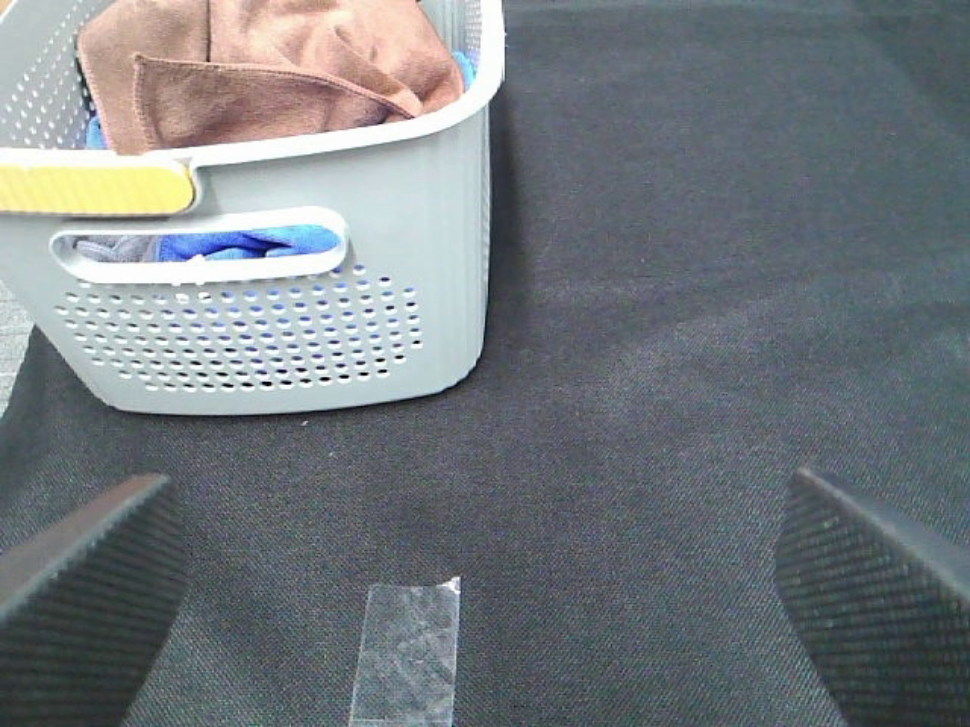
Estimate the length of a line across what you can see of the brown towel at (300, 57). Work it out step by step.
Physical size ≈ 22.6 cm
Edges: (86, 81), (441, 42)
Size in pixels = √((441 − 86)² + (81 − 42)²) = 357 px
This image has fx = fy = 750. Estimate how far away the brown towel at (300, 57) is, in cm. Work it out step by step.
Distance from the camera = focal length × physical size ÷ size in pixels = 750 × 22.6 ÷ 357 = 47.5 cm
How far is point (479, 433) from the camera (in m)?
0.418
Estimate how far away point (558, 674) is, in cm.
33.6
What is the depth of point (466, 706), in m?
0.329
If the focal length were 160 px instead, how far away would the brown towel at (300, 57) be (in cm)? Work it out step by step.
Distance from the camera = focal length × physical size ÷ size in pixels = 160 × 22.6 ÷ 357 = 10.1 cm
